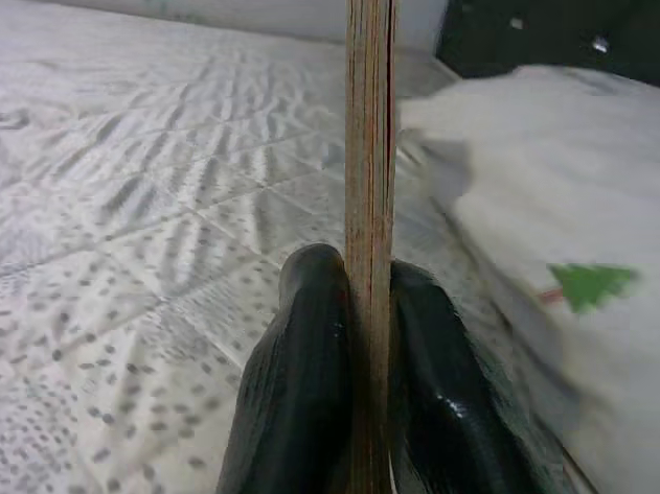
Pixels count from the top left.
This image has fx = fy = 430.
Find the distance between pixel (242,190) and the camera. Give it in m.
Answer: 0.488 m
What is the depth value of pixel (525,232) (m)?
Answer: 0.330 m
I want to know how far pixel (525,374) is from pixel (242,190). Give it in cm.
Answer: 34.1 cm
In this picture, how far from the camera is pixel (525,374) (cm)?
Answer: 32.4 cm
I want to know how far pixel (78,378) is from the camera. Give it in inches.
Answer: 10.5 in
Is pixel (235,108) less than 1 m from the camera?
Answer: yes
